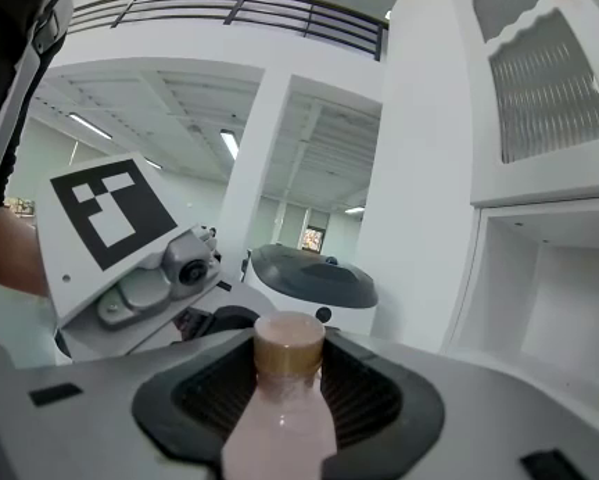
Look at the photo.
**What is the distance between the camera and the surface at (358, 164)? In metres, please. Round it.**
3.19 metres

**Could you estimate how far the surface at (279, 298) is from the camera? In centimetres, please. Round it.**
65 centimetres

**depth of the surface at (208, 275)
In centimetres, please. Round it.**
13 centimetres

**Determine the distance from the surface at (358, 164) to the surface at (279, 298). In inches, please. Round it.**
121 inches

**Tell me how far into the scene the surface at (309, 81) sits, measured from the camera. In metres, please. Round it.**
1.40 metres

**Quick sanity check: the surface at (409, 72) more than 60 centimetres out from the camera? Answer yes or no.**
yes

